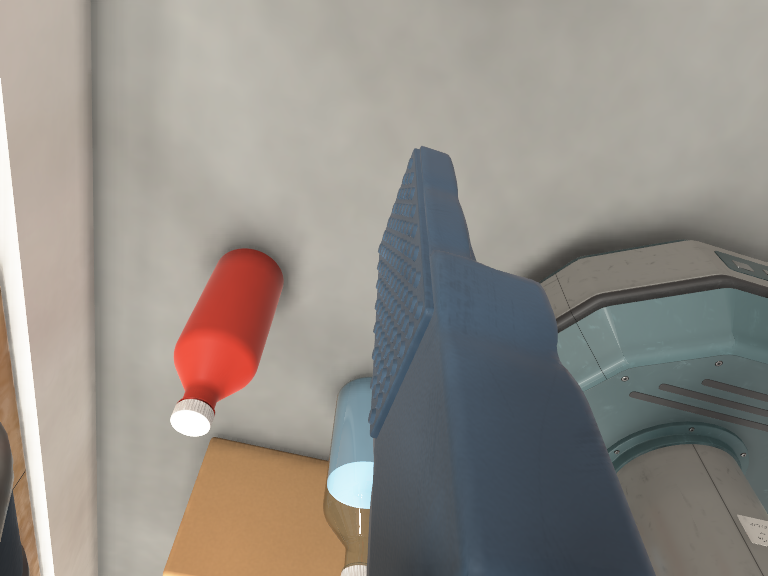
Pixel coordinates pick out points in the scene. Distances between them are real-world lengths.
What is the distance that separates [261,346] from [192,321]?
0.285 feet

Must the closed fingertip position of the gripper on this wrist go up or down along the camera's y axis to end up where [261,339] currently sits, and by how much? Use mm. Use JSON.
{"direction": "down", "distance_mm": 87}

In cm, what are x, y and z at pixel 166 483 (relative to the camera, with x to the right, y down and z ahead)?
(-44.6, 40.1, 110.5)

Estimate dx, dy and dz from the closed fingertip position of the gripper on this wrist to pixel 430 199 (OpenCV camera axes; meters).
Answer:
(0.007, 0.006, -0.034)

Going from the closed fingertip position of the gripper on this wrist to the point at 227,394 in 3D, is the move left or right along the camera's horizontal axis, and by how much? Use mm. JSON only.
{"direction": "left", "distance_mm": 183}

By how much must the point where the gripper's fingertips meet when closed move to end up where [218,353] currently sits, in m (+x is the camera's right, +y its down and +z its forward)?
(-0.189, 0.098, 0.465)

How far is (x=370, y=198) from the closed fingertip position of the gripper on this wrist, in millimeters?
585

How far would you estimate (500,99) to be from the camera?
0.640 m

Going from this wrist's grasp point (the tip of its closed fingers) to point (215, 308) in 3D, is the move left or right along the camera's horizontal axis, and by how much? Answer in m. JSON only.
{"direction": "left", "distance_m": 0.206}

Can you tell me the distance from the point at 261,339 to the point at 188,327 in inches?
3.42

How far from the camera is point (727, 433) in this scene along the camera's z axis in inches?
26.16

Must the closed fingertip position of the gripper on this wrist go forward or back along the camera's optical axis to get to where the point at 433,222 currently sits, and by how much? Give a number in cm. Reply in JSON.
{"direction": "back", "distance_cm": 4.2}

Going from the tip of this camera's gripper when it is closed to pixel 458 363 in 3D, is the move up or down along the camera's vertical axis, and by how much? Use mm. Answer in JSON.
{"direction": "down", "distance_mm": 33}

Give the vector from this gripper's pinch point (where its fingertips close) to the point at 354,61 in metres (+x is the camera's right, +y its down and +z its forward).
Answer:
(-0.036, -0.237, 0.477)

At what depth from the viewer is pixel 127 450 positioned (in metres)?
1.045

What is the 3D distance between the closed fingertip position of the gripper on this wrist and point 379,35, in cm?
52.8

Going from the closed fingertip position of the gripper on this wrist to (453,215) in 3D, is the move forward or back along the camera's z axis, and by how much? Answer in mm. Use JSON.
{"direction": "back", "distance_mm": 37}

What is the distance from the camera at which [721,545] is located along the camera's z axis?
558mm

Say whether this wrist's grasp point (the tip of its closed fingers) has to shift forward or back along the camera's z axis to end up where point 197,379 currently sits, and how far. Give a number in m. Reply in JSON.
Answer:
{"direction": "forward", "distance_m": 0.452}

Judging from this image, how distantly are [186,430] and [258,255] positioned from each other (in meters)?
0.270
